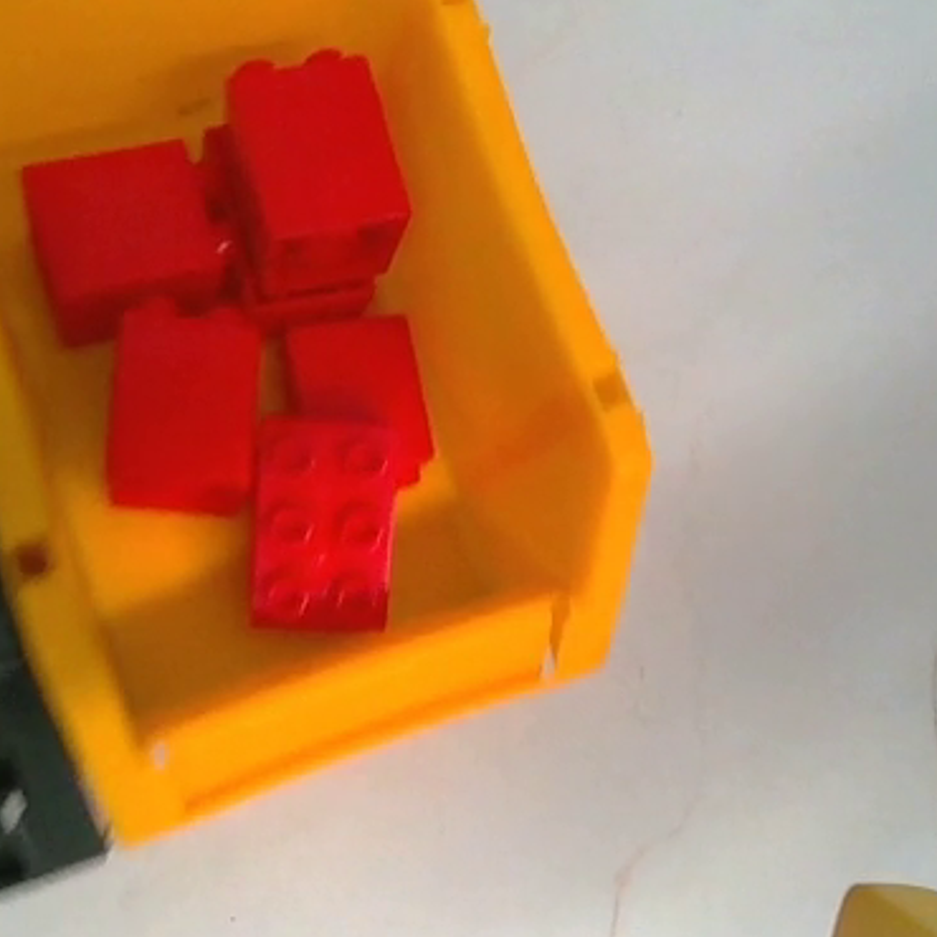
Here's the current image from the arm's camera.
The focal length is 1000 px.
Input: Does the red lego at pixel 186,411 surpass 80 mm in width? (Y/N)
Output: N
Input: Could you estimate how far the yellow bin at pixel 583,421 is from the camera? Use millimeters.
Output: 199 mm
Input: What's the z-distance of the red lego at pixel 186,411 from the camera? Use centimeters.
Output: 22.4 cm
